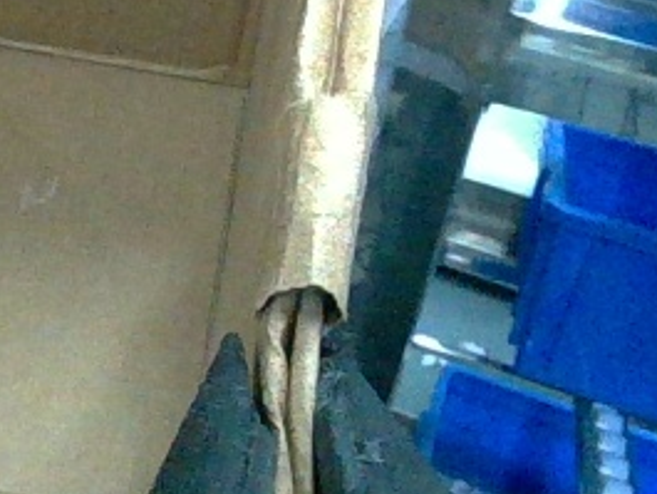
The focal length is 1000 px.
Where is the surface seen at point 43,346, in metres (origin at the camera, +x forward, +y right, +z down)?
(0.274, -0.080, 0.028)

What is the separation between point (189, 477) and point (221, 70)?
25.6 centimetres

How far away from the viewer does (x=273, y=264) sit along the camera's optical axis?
100 millimetres

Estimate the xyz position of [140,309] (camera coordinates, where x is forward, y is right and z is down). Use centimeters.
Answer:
(28.5, -5.4, 1.8)

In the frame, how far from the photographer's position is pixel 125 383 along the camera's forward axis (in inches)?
10.77

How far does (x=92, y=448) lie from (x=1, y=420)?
0.084ft

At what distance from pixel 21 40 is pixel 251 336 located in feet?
0.833

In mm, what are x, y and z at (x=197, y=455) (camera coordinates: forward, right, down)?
(79, -10, 16)

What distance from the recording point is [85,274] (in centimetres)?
28.6

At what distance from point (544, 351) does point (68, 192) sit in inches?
26.36

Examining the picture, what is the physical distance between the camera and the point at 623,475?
1007 mm

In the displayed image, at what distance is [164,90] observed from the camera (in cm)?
32.0

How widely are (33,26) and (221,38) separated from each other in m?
0.062

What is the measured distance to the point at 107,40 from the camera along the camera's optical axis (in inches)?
12.33

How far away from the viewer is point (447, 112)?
0.387 m

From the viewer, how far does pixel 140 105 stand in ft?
1.036

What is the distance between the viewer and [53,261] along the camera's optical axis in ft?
0.941

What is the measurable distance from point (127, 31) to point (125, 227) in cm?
6.4
